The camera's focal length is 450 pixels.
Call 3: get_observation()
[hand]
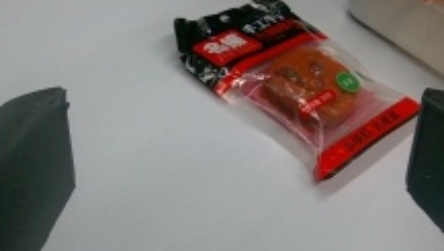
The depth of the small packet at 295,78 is 288mm.
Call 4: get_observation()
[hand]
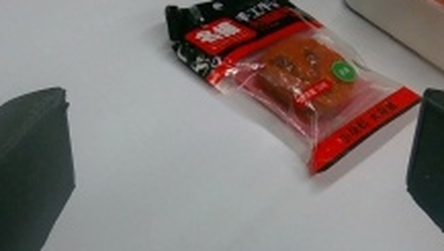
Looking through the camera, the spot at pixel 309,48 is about 300mm away.
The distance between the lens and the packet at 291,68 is 281mm.
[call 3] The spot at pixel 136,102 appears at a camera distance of 282mm.
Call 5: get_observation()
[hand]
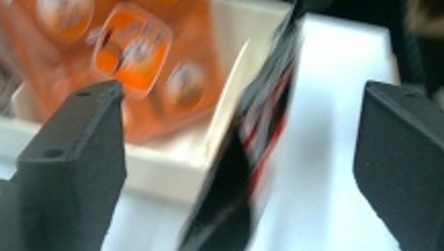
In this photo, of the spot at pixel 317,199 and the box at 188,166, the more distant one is the spot at pixel 317,199.
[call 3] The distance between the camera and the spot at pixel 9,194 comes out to 72mm.
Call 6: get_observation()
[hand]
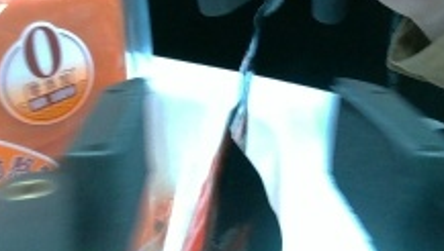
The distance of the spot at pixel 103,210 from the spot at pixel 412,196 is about 58mm.
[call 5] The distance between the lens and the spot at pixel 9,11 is 245mm.
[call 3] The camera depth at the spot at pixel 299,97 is 277mm.
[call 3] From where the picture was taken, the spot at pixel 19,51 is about 297mm away.
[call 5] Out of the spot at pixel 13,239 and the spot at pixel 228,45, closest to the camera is the spot at pixel 13,239.
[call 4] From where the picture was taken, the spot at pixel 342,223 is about 240mm away.
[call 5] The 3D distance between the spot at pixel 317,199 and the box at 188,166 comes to 110mm.
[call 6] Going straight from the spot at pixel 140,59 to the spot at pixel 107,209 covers 121mm.
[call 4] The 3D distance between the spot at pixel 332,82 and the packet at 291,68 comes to 27mm.
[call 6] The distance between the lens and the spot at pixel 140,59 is 194mm.
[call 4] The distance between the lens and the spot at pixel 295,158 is 264mm.
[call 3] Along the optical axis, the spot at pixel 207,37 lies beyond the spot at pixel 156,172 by 71mm.
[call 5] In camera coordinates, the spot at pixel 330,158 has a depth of 355mm.
